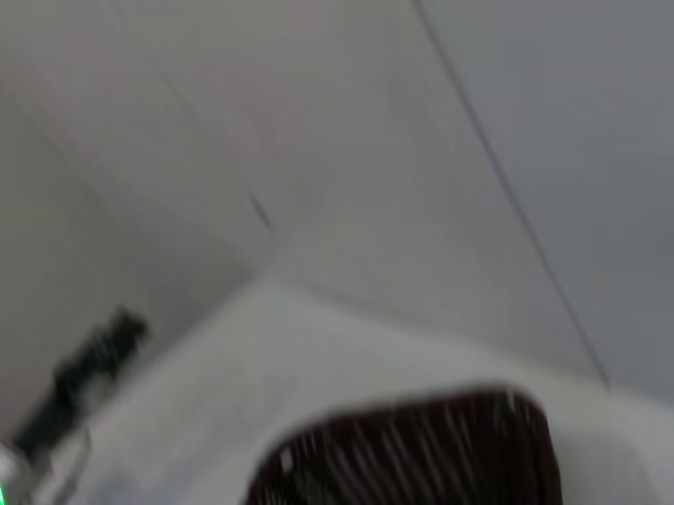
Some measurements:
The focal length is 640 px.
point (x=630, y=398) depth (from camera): 0.45 meters
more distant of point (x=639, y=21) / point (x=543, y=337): Point (x=543, y=337)
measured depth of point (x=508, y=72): 0.34 meters
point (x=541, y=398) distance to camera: 0.49 meters
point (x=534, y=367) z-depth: 0.52 meters
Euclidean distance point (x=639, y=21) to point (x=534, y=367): 0.32 meters
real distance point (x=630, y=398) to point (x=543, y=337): 0.07 meters
